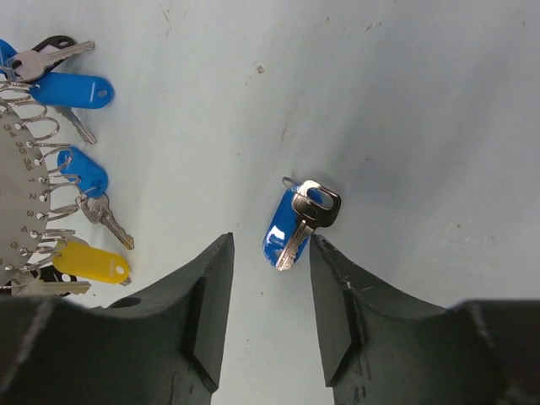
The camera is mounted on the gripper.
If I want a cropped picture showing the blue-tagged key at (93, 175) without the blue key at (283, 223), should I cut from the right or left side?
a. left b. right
b. right
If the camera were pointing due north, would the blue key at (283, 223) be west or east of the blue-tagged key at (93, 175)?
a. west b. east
b. east
